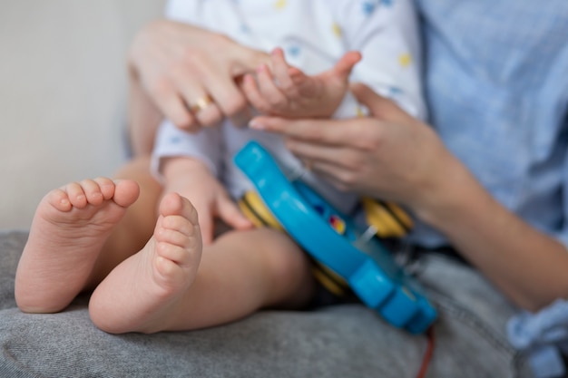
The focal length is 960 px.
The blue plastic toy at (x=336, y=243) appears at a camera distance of 78 centimeters.
